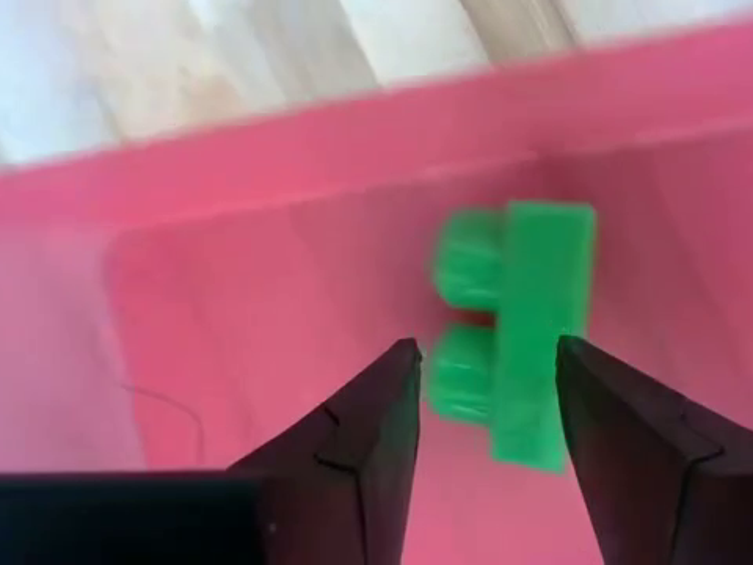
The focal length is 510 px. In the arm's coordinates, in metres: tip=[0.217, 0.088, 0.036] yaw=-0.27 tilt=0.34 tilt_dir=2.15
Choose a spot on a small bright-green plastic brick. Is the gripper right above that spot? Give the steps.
Small bright-green plastic brick: at (516, 253)
Going straight down, the gripper lands at: (513, 335)
Gap right in the image ≈ -0.001 m
Gap up in the image ≈ 0.022 m
Image right, in the arm's axes = (cos(yaw), sin(yaw)) = (cos(-0.27), sin(-0.27)) = (0.964, -0.267)
Image up, in the arm's axes = (-sin(yaw), cos(yaw)) = (0.267, 0.964)
Move = gap right * image right + gap up * image up = -0.001 * (0.964, -0.267) + 0.022 * (0.267, 0.964) = (0.005, 0.021) m
Target = tip + move = (0.217, 0.088) + (0.005, 0.021) = (0.222, 0.109) m
Length of the move = sqrt(0.005^2 + 0.021^2) = 0.022 m
Lined up (within 0.02 m)? 0.022 >= 0.02, so no
